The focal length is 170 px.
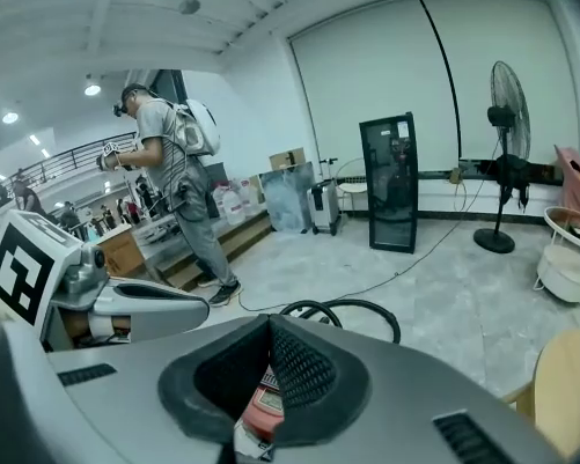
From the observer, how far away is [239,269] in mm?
1706

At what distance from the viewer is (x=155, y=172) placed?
0.920 metres

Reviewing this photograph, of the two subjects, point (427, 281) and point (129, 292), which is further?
point (427, 281)

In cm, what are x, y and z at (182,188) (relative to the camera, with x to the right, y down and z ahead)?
(-67.9, -28.2, 96.4)

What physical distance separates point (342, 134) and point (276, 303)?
2.212 m

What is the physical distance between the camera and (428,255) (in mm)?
1296

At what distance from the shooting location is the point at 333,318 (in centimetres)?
84.4

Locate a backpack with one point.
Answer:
(199,130)

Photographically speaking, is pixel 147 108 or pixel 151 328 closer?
pixel 151 328

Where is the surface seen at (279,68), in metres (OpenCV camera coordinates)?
(-0.083, -2.240, 1.872)

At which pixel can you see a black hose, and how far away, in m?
[358,303], 1.041 m

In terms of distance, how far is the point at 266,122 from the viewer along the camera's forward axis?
235.2 cm

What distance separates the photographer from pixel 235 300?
1289mm

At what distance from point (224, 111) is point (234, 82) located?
0.545 metres

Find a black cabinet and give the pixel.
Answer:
(391,182)

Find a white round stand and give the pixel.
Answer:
[578,263]

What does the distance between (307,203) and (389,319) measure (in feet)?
5.195

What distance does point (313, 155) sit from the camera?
232.3 centimetres

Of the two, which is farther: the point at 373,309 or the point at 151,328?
the point at 373,309

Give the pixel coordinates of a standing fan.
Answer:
(504, 105)

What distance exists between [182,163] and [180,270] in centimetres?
121.4

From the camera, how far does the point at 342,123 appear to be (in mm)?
2079
